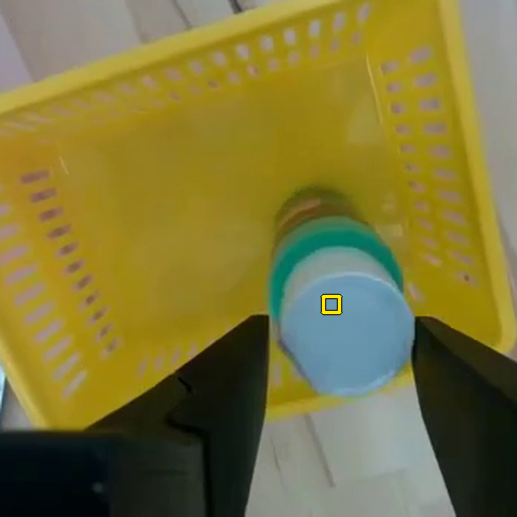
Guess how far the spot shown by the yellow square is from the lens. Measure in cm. 9.4
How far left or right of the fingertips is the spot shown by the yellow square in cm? 0.4 to the left
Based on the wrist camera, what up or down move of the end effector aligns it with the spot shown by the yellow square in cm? 1.3 up
